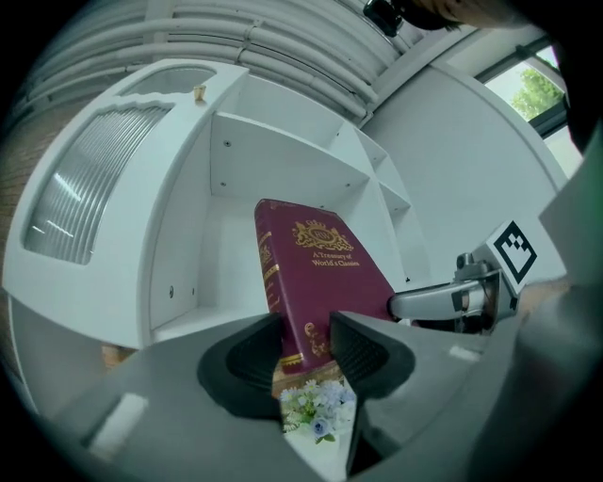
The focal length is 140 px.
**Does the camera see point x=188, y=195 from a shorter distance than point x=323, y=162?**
Yep.

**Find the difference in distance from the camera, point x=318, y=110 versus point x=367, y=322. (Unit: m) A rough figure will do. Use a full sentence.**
Relative to the camera, point x=318, y=110 is deeper than point x=367, y=322 by 0.33 m.

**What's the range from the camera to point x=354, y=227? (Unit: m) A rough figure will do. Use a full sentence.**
In camera coordinates, point x=354, y=227 has a depth of 0.39 m.

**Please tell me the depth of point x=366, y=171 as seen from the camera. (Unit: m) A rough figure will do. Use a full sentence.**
The camera sees point x=366, y=171 at a depth of 0.37 m.

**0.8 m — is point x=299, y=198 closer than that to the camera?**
Yep.

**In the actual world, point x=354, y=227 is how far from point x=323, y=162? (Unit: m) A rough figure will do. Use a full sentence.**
distance from point x=354, y=227 to point x=323, y=162 is roughly 0.20 m

